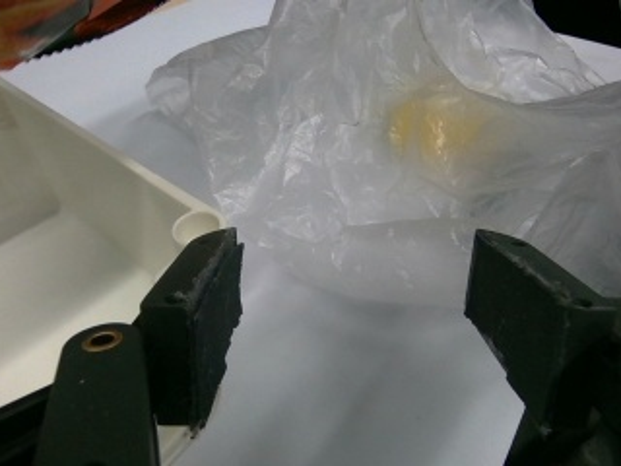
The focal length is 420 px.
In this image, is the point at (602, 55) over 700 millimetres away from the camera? nope
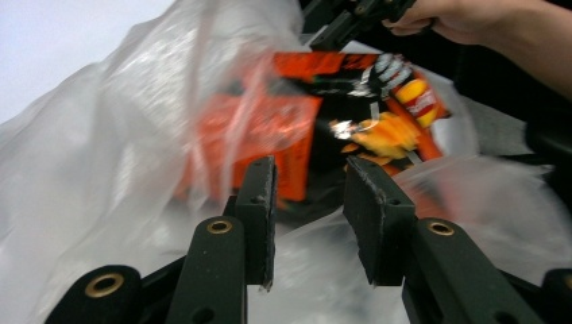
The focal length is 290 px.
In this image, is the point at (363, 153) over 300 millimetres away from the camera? nope
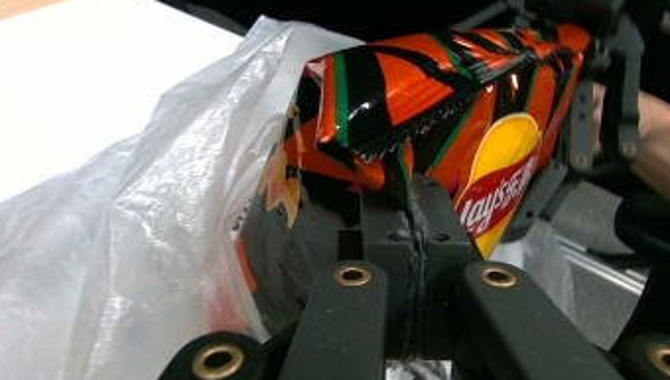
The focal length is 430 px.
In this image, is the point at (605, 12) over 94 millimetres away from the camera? yep
